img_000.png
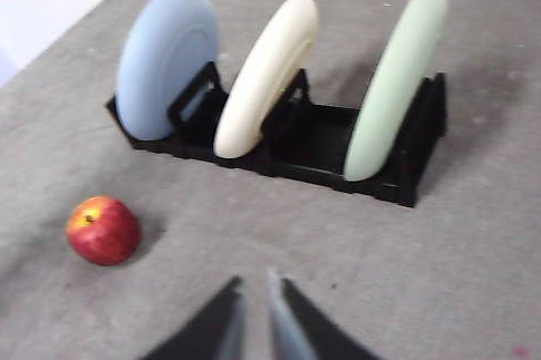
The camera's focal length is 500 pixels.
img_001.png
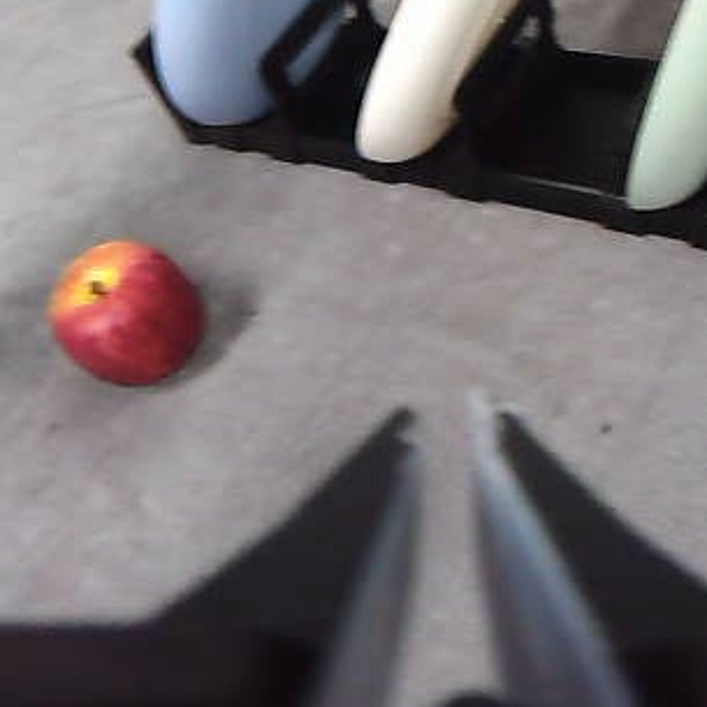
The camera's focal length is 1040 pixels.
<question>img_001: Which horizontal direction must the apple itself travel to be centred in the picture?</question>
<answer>right</answer>
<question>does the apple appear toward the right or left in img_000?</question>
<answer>left</answer>
